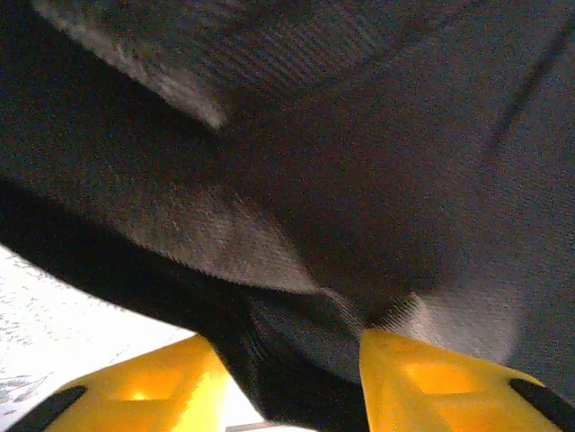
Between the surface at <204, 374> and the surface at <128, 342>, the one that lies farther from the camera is the surface at <128, 342>.
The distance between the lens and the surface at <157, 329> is 0.215 meters.
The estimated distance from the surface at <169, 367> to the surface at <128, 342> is 0.163 meters.
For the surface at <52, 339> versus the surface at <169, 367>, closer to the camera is the surface at <169, 367>.
